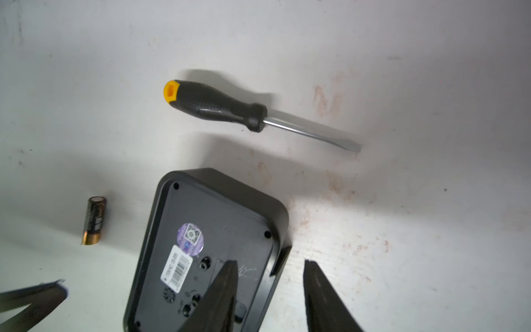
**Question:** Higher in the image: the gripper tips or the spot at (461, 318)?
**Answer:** the gripper tips

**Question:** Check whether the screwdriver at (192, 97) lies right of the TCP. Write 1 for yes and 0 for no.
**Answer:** 0

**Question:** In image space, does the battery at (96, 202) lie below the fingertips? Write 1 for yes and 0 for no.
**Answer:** 0

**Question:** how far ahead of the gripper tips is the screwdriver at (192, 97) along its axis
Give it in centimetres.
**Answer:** 8.6 centimetres

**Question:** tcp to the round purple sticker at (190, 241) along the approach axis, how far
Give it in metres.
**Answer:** 0.037 metres

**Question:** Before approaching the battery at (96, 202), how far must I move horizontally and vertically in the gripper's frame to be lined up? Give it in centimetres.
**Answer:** left by 18.1 centimetres, down by 3.2 centimetres

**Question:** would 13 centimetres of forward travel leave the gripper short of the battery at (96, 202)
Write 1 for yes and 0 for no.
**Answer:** 0

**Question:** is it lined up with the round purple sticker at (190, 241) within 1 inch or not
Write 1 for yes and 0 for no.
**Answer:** 0

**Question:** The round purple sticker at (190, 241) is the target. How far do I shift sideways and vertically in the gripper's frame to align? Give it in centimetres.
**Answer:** left by 5.8 centimetres, down by 2.1 centimetres

